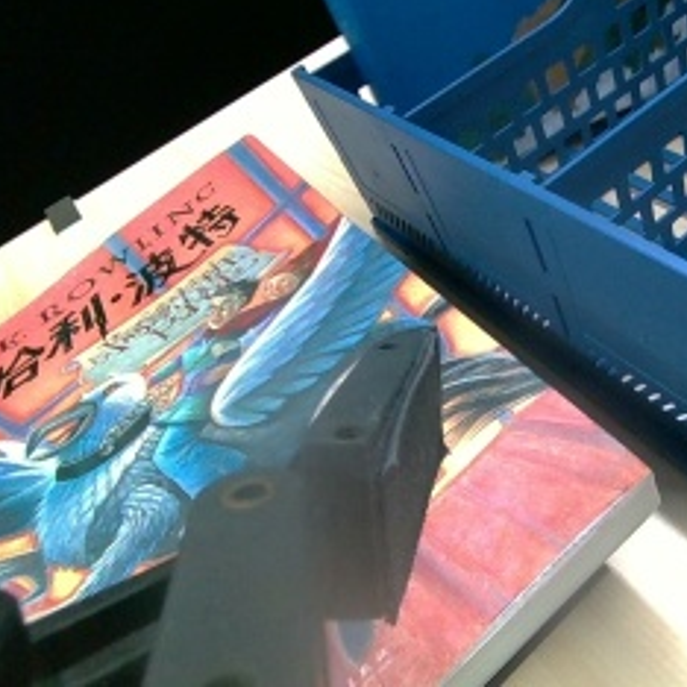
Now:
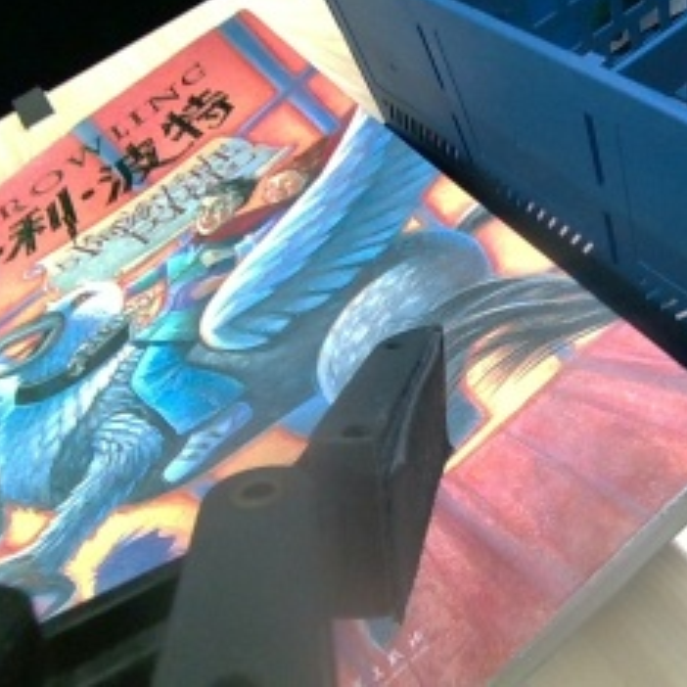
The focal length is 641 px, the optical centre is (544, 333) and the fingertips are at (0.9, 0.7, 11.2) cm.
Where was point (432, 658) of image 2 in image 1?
[395, 669]
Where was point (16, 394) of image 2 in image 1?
[56, 473]
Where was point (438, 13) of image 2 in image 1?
[406, 136]
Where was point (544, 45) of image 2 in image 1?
[487, 165]
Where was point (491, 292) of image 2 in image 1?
[449, 369]
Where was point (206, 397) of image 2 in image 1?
[216, 467]
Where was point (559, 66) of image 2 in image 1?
[500, 181]
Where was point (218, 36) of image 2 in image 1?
[227, 158]
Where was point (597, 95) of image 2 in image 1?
[530, 205]
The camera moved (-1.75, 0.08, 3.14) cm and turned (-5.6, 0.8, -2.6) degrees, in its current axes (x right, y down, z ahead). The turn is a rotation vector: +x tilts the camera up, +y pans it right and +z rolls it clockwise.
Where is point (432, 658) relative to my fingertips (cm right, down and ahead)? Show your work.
Match in image 1: (395, 669)
Lens distortion: small
Corrected for the turn = (395, 669) rotated by (5.6, -0.8, 2.6) degrees = (379, 587)
Parallax in y = 587 - 658 = -71 px
Pixels from centre = 587 - 333 = 254 px
Depth = (focal length * move down - pixels from centre * move ahead) / parallax = (641 * 0.08 - 254 * 3.14) / (-71) = (51.28 - 797.56) / (-71) = -746.28 / (-71) = 10.5 cm
Right of the camera = (x - centre x) * depth / focal length = (432 - 544) * 10.5 / 641 = -1.8 cm
Down from the camera = (y - centre y) * depth / focal length = (658 - 333) * 10.5 / 641 = 5.3 cm
Offset = (right, down, depth) - fingertips = (-1.8, 5.3, 10.5) - (0.9, 0.7, 11.2) = (-2.7, 4.6, -0.7) cm
Would the fingertips close on that exact spot? no
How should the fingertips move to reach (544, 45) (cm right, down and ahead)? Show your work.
Match in image 1: (487, 165)
Lens distortion: small
Corrected for the turn = (487, 165) rotated by (5.6, -0.8, 2.6) degrees = (485, 93)
Parallax in x = 485 - 544 = -59 px
Pixels from centre = 485 - 544 = -59 px
Depth = (focal length * move right - pixels from centre * move ahead) / parallax = (641 * (-1.75) - (-59) * 3.14) / (-59) = (-1121.75 - (-185.26)) / (-59) = -936.49 / (-59) = 15.9 cm
Right of the camera = (x - centre x) * depth / focal length = (544 - 544) * 15.9 / 641 = 0.0 cm
Down from the camera = (y - centre y) * depth / focal length = (45 - 333) * 15.9 / 641 = -7.1 cm
Offset = (right, down, depth) - fingertips = (0.0, -7.1, 15.9) - (0.9, 0.7, 11.2) = (-0.9, -7.8, 4.7) cm
Would the fingertips close on that exact spot? no
